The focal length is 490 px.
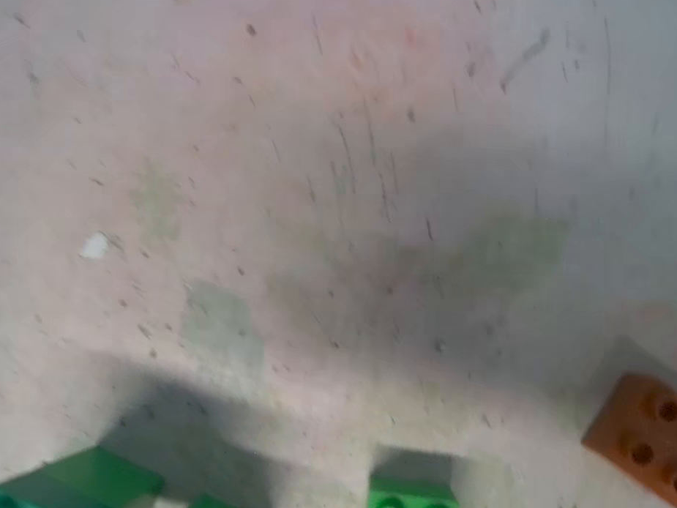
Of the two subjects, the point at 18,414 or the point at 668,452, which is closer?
the point at 668,452

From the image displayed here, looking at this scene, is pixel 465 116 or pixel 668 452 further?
pixel 465 116

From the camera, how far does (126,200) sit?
0.208 m

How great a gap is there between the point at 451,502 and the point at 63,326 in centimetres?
16.6

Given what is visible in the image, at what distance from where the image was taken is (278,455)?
19.0 centimetres

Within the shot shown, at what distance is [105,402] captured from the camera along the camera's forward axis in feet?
0.647

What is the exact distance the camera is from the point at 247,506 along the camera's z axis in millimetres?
189

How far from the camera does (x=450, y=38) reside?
20.9 centimetres

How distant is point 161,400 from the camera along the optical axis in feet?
0.643

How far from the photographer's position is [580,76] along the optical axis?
0.203 meters

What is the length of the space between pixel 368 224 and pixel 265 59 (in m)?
0.078

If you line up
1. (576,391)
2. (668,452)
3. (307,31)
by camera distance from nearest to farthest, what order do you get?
(668,452) < (576,391) < (307,31)

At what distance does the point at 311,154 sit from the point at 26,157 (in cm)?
12.4

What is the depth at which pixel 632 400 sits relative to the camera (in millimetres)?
171

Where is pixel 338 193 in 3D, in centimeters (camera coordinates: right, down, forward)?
(0.0, -2.2, 20.3)

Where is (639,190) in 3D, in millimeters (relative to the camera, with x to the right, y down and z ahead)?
(116, -22, 196)

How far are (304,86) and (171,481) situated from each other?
6.29 inches

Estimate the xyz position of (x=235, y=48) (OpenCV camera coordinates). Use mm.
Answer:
(-44, -80, 214)

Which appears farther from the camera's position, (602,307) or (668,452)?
(602,307)

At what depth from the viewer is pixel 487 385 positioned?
0.622ft

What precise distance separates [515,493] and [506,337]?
0.056 meters

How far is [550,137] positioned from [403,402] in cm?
11.3

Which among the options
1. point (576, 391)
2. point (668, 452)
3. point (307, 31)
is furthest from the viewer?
point (307, 31)
